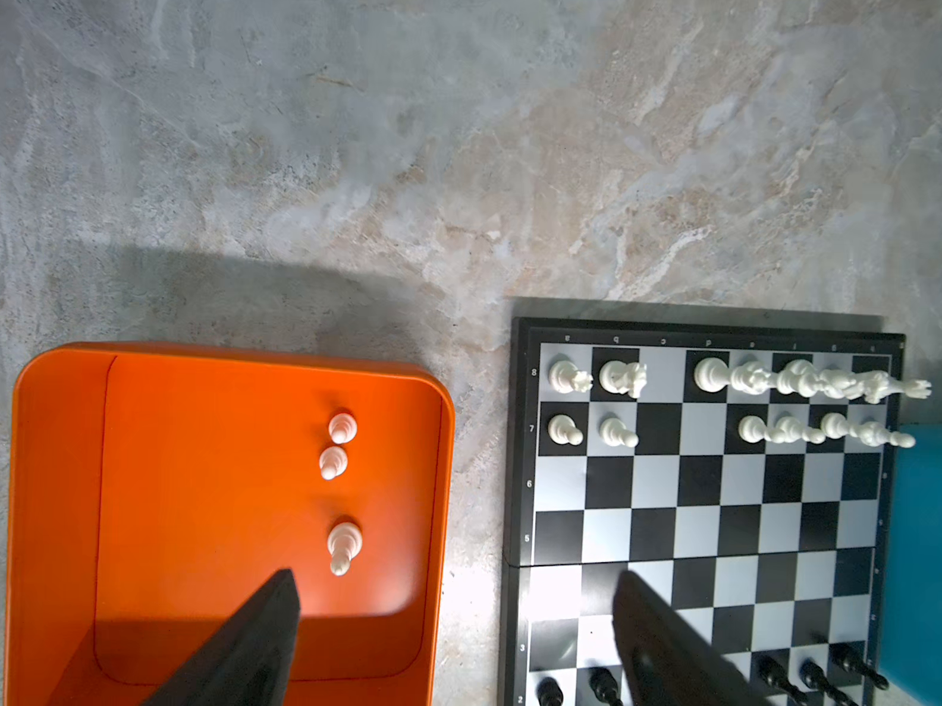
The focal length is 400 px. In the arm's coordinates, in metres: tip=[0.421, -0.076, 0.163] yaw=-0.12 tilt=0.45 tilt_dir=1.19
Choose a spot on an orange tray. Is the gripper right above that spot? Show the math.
Orange tray: at (59, 487)
Going straight down, the gripper lands at: (418, 440)
Offset right in the picture ≈ -0.172 m
Offset up in the picture ≈ -0.009 m
Picture right, in the arm's axes = (cos(yaw), sin(yaw)) = (cos(-0.12), sin(-0.12)) = (0.993, -0.120)
Picture up, in the arm's axes = (-sin(yaw), cos(yaw)) = (0.120, 0.993)
Move = offset right · picture right + offset up · picture up = -0.172 · (0.993, -0.120) + (-0.009) · (0.120, 0.993) = (-0.172, 0.012) m
Target = tip + move = (0.421, -0.076) + (-0.172, 0.012) = (0.249, -0.064) m
Length of the move = √((-0.172)² + 0.012²) = 0.172 m
Lined up (within 0.02 m)? 0.172 ≥ 0.02, so no
